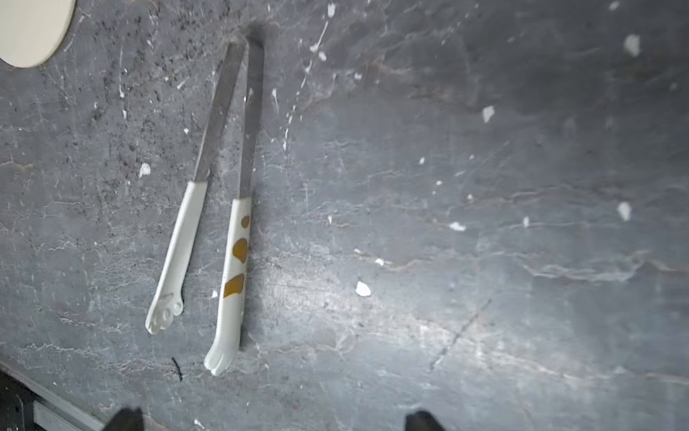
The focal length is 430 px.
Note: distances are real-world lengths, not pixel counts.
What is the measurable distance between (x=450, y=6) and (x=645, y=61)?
7.2 centimetres

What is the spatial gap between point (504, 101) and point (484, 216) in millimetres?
47

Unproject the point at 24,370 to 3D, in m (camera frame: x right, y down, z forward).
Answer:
(-0.306, 0.138, 0.373)

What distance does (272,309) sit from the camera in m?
0.252

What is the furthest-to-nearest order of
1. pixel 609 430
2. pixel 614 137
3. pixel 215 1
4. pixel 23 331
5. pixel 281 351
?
pixel 23 331 → pixel 281 351 → pixel 215 1 → pixel 609 430 → pixel 614 137

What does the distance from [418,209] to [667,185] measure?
0.296ft

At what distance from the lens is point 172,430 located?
11.94 inches

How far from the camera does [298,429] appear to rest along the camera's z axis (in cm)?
26.0

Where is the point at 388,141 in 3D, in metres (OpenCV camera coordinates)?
(0.019, -0.034, 0.209)

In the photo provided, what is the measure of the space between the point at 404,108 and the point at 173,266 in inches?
6.47

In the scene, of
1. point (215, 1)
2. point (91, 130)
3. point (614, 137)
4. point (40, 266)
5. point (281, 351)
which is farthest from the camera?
point (40, 266)

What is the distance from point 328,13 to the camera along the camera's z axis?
207 millimetres

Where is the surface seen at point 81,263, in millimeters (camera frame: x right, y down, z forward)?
(-209, 35, 312)

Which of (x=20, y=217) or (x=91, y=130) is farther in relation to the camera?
(x=20, y=217)

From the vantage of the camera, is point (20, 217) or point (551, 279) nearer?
point (551, 279)

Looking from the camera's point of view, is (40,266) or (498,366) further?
(40,266)

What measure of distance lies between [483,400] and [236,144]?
6.88 inches

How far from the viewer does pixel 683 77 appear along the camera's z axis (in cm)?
16.8

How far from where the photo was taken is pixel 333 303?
23.6cm

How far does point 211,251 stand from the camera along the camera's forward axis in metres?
0.262

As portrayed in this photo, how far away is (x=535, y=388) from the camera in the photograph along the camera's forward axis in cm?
20.7

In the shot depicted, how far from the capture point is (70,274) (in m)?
0.319

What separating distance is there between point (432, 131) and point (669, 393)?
0.130m
